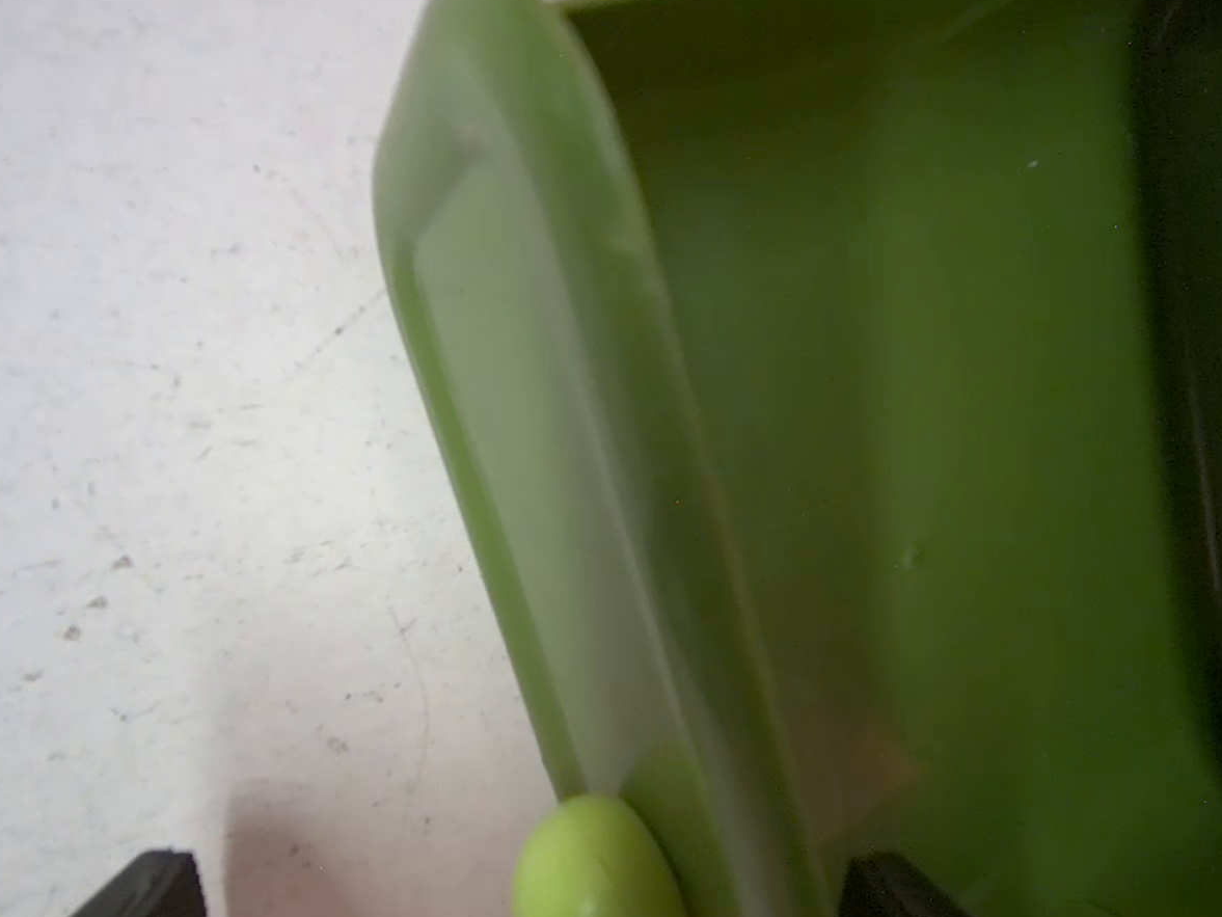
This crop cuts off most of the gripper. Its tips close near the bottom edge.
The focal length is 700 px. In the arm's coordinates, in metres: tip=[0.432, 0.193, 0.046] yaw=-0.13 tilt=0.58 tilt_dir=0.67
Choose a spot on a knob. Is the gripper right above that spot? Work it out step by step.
Knob: at (594, 899)
Where the gripper would land: (546, 897)
Gap right in the picture ≈ 0.004 m
Gap up in the picture ≈ 0.003 m
Picture right, in the arm's axes = (cos(yaw), sin(yaw)) = (cos(-0.13), sin(-0.13)) = (0.992, -0.130)
Picture up, in the arm's axes = (-sin(yaw), cos(yaw)) = (0.130, 0.992)
Move = gap right * picture right + gap up * picture up = 0.004 * (0.992, -0.130) + 0.003 * (0.130, 0.992) = (0.004, 0.002) m
Goal = tip + move = (0.432, 0.193) + (0.004, 0.002) = (0.436, 0.195) m
Distance to move = sqrt(0.004^2 + 0.002^2) = 0.004 m
Lined up (within 0.02 m)? 0.004 < 0.02, so yes
